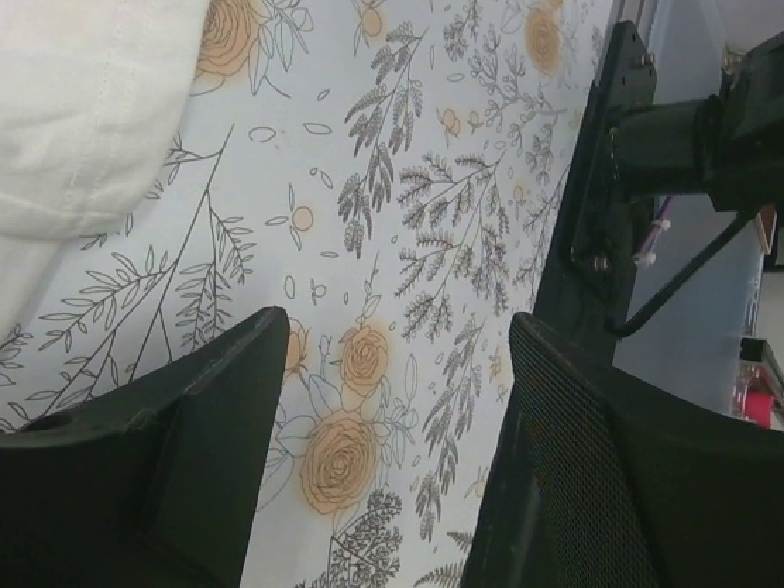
gap fingertips the white cloth @ (82,9) ... 0.108 m
